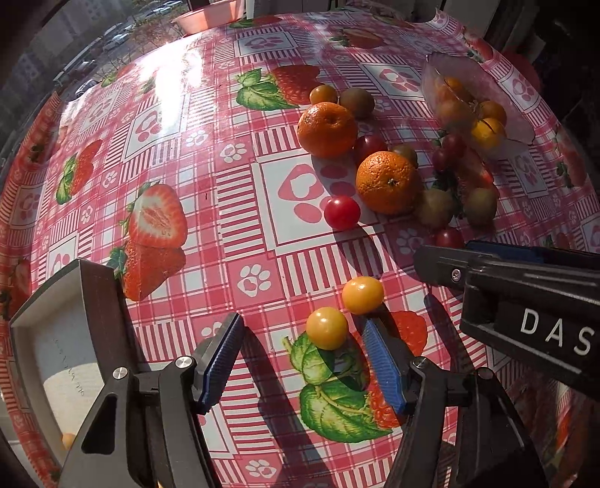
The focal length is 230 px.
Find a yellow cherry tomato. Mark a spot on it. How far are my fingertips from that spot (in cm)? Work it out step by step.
Where the fingertips would meet: pixel (302, 316), depth ≈ 13.1 cm
Yellow cherry tomato: pixel (326, 324), depth ≈ 10.7 cm
Ahead = object depth − fingertip depth = 10.7 − 13.1 = -2.4 cm
Right of the fingertips ≈ 1.1 cm
Down from the fingertips ≈ -0.2 cm
Distance = √(ahead² + right² + down²) = √((-2.4)² + 1.1² + (-0.2)²) = 2.6 cm
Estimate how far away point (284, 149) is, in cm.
15.1
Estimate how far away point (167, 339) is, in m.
0.12
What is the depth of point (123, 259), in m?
0.13
